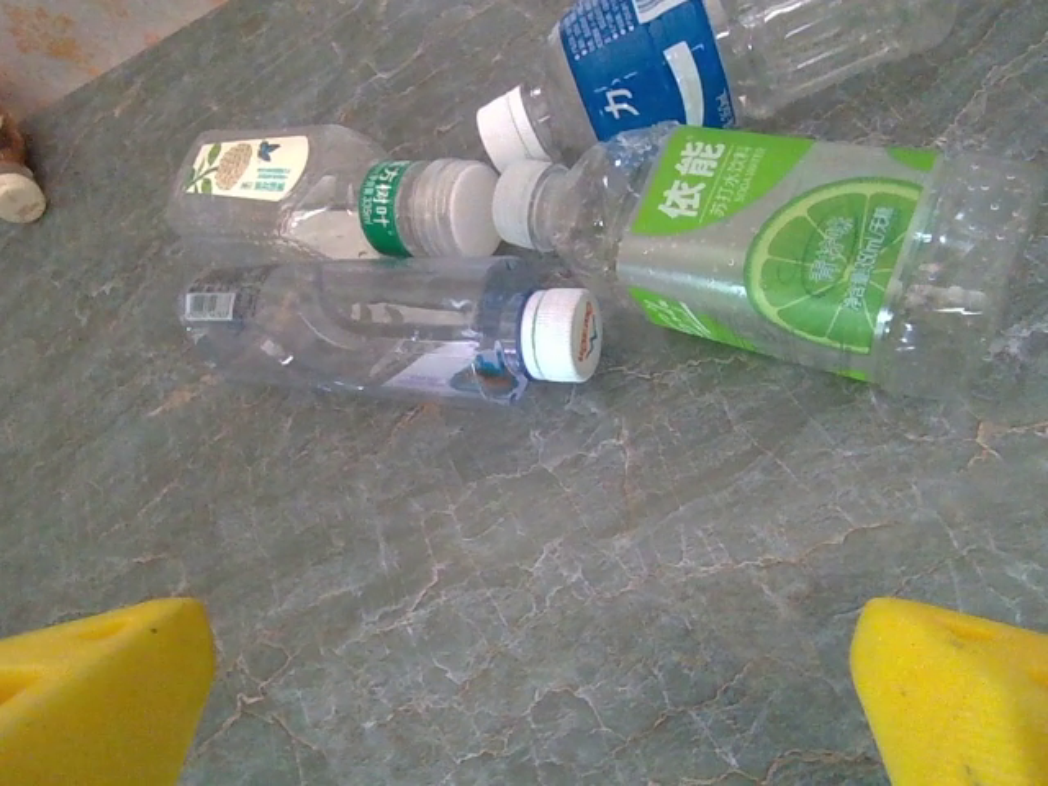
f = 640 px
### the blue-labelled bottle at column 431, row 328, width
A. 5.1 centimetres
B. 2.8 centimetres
A

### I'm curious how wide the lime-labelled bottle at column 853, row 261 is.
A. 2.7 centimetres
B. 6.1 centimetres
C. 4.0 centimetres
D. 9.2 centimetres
B

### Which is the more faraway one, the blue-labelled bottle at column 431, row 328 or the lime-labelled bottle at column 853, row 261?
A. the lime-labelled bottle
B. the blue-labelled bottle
B

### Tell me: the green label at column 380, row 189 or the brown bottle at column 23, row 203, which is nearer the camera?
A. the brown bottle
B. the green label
B

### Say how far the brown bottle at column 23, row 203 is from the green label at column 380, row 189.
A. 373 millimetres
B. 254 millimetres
A

